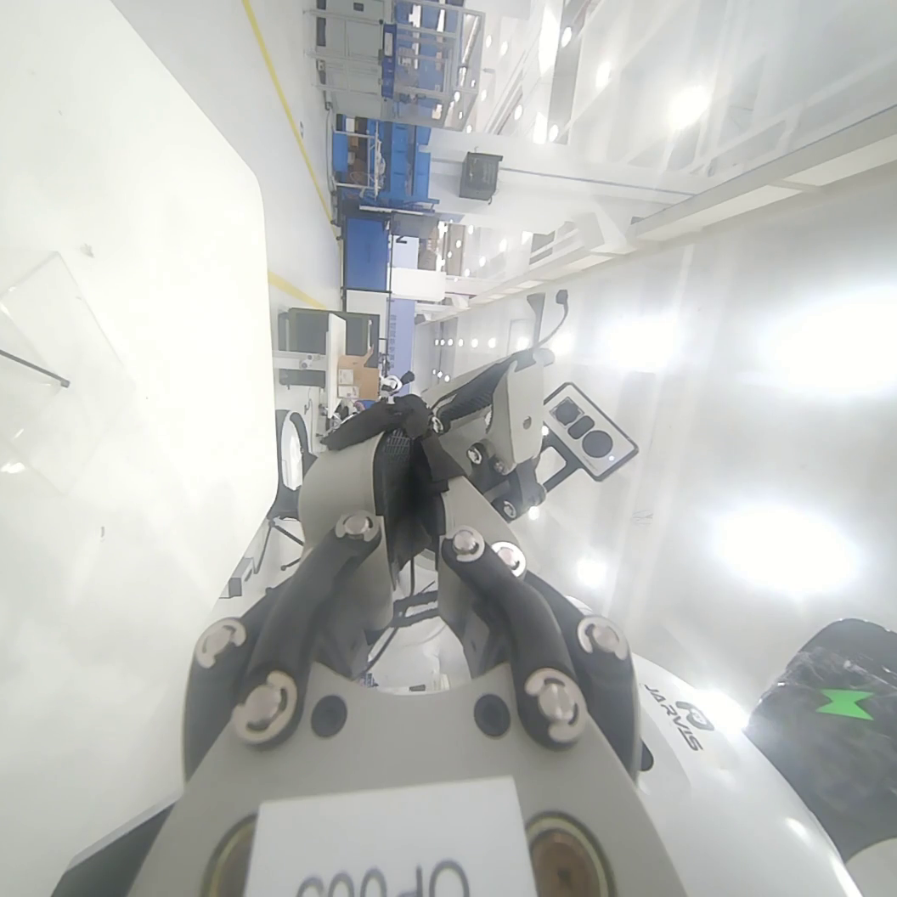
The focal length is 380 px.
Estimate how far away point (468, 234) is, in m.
6.566
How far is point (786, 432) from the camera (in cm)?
335.4
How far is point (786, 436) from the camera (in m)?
3.352
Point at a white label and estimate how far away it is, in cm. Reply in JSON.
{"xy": [451, 839], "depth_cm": 5.0}
